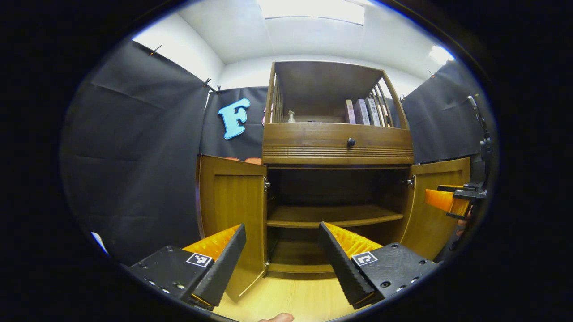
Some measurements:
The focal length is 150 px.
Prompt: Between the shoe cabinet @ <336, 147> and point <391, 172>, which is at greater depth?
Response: Point <391, 172>

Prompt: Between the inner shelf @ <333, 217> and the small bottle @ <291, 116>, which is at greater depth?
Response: The small bottle

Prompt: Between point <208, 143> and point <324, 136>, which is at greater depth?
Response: Point <208, 143>

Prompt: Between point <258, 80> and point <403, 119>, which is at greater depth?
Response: Point <258, 80>

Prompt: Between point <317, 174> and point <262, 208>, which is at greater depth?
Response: Point <317, 174>

